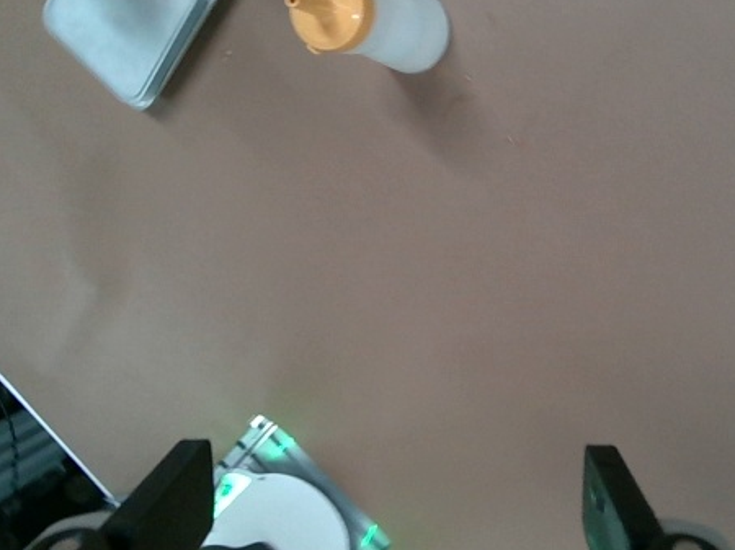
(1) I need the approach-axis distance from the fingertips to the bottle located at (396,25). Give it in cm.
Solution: 31.0 cm
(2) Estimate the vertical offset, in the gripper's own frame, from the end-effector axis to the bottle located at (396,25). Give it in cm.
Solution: 17.0 cm up
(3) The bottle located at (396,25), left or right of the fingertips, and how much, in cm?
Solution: 2.1 cm left
